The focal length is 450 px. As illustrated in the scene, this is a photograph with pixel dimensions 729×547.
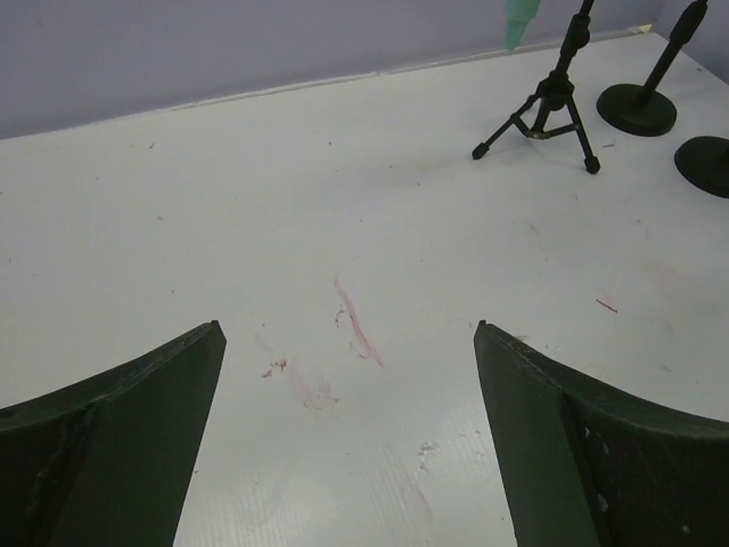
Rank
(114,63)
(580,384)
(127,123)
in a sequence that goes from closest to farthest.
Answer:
(580,384)
(114,63)
(127,123)

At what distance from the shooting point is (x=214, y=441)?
14.53 inches

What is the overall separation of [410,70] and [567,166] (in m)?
0.292

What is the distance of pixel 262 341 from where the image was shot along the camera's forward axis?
42.3 cm

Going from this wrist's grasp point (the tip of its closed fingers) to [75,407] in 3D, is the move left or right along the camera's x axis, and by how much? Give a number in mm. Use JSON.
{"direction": "left", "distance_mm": 46}

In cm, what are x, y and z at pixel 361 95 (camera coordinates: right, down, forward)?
(-0.9, -27.0, 65.5)

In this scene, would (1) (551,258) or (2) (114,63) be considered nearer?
(1) (551,258)

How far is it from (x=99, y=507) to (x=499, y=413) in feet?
0.317

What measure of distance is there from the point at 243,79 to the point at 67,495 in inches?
26.01

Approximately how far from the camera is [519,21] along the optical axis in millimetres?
436

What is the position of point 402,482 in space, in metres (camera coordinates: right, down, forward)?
(0.028, 0.164, 0.357)

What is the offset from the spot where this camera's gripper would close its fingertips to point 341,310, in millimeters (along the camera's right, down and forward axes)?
(-20, 13, 297)

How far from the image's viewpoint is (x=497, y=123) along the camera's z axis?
0.629 metres

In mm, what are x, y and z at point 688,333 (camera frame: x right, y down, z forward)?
(324, 55, 445)

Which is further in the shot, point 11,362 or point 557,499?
point 11,362

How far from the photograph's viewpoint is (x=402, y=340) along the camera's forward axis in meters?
0.429

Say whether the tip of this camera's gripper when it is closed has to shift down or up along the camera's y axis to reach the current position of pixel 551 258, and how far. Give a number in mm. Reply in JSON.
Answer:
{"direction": "up", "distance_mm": 42}

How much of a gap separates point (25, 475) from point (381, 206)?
19.02 inches

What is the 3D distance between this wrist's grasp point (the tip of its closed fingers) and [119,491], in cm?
7.9

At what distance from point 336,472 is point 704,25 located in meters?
0.931

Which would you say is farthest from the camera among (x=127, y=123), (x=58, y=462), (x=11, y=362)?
(x=127, y=123)

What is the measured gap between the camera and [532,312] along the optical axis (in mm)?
453

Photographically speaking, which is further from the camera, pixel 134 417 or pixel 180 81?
pixel 180 81

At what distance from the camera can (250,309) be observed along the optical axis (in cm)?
44.2

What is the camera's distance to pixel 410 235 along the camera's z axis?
50.5 cm

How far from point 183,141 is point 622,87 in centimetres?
64.4

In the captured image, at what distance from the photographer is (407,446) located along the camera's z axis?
37.3 centimetres
